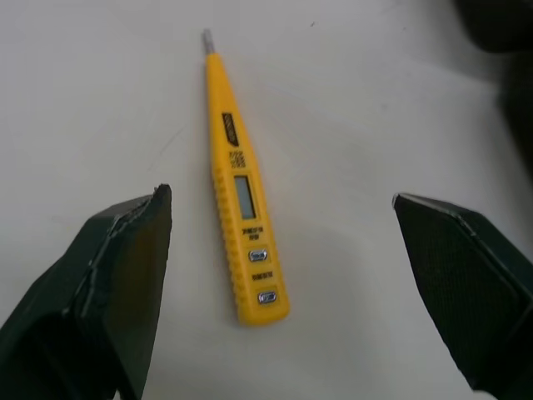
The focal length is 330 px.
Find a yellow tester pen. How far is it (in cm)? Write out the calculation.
Position in the image: (242, 200)
Endpoints: (214, 181), (259, 172)
Size in pixels = √((259 − 214)² + (181 − 172)²) = 46 px
Physical size ≈ 2.0 cm
Depth = focal length × physical size ÷ size in pixels = 330 × 2.0 ÷ 46 = 14.3 cm
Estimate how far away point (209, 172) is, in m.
0.154
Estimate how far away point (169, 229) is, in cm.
9.8
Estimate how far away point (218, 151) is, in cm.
14.6
